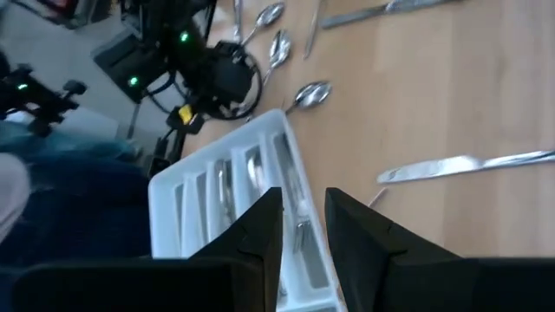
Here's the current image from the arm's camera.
Q: Can you see if the slim shiny knife at pixel <463, 164> is left of the fingertips?
Options: Yes | No
A: No
Q: Along the direction of approach, how far does the shiny handle at pixel <529, 157> lie ahead of the tips?
Options: 178 millimeters | 718 millimeters | 1443 millimeters | 357 millimeters
A: 178 millimeters
Q: Approach-axis distance from fingertips to the slim shiny knife at pixel <463, 164>, please.
Options: 27 millimeters | 103 millimeters | 201 millimeters | 53 millimeters
A: 201 millimeters
Q: How far across, left or right, is the shiny handle at pixel <529, 157> from the jaws?
Options: right by 253 millimeters | left by 253 millimeters
A: right by 253 millimeters
